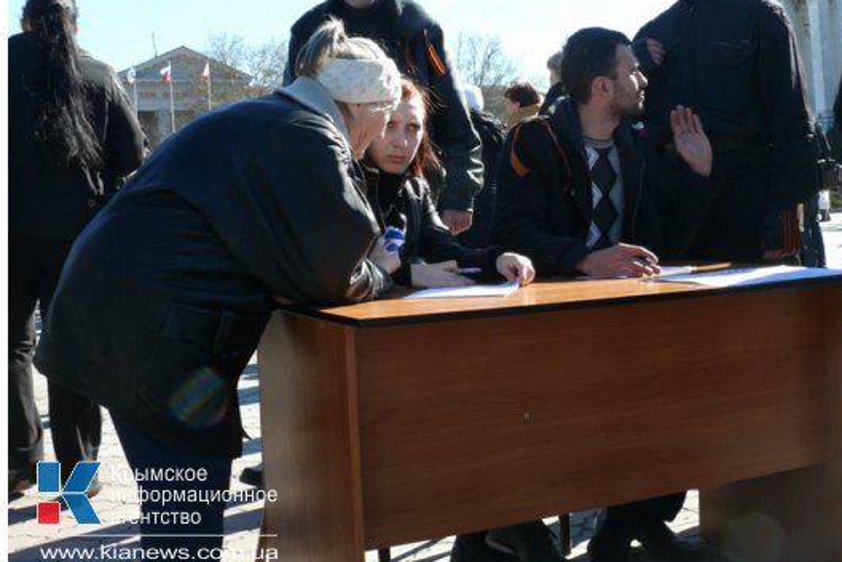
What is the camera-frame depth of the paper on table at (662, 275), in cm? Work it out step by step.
Edge pixels: (583, 279), (699, 271)
Real span across the line of sight ≈ 33.8 cm
Apparent span = √((699 − 583)² + (279 − 271)²) = 116 px
Focal length ≈ 1100 px
Depth = focal length × real span ÷ apparent span = 1100 × 33.8 ÷ 116 = 320.5 cm
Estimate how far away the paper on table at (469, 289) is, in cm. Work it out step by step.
Edge pixels: (407, 296), (519, 289)
Real span across the line of sight ≈ 27.8 cm
Apparent span = √((519 − 407)² + (296 − 289)²) = 112 px
Depth = focal length × real span ÷ apparent span = 1100 × 27.8 ÷ 112 = 273.0 cm
